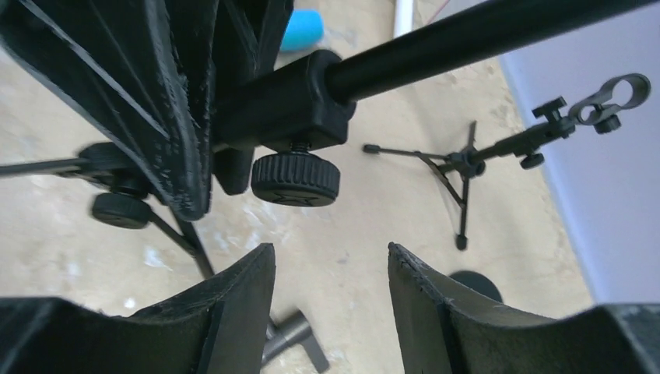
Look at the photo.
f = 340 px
I'd like the distance from the camera to pixel x=52, y=98. No need to be exact.
Answer: 13 in
Give me the depth of pixel x=347, y=85. No need to be exact.
Answer: 3 in
At what distance from the camera does pixel x=330, y=310 appear? No need to be exact.
Answer: 16 in
How far is pixel x=331, y=104 from where the picture was taken? No need to be exact.
Answer: 3 in
Depth check: which is nearer the camera, pixel x=22, y=318 or pixel x=212, y=132?
Answer: Pixel x=22, y=318
Depth to pixel x=497, y=252, please. No need to be exact.
Answer: 19 in
